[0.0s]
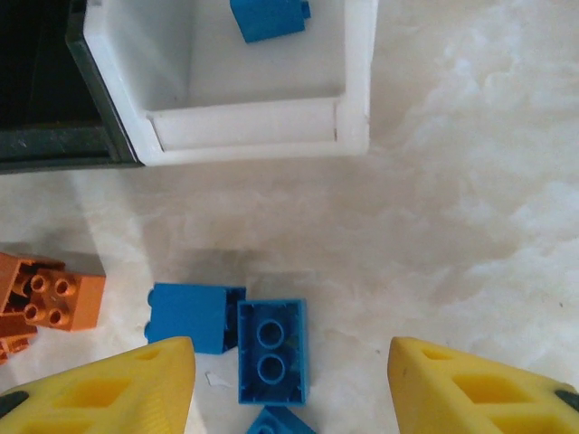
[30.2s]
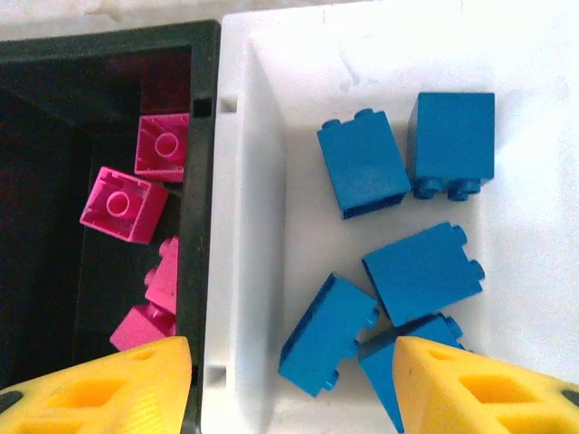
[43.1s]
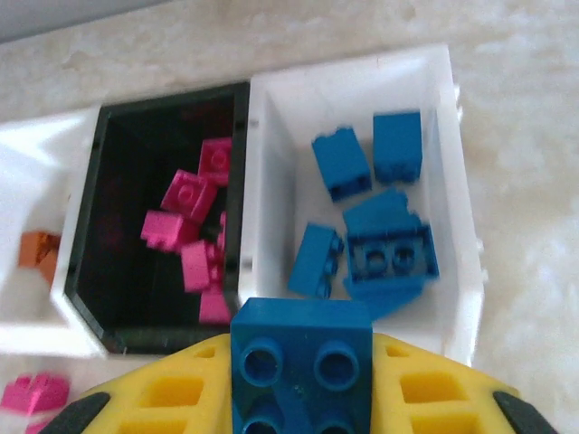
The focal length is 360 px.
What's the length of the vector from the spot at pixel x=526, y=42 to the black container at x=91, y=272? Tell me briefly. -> That's roughly 35.9 centimetres.
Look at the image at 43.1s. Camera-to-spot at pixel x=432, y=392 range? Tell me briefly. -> Approximately 6.5 centimetres.
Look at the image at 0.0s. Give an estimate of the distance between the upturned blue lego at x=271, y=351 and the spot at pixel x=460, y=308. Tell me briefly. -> ~9.6 centimetres
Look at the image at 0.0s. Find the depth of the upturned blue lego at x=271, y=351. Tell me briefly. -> Its depth is about 17.1 centimetres.
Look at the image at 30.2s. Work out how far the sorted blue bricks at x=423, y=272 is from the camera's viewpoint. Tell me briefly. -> Roughly 14.6 centimetres from the viewpoint.
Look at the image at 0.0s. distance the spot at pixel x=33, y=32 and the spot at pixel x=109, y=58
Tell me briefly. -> Looks like 15.5 centimetres.
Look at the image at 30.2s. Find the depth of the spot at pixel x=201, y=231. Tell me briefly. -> 11.7 centimetres or so.
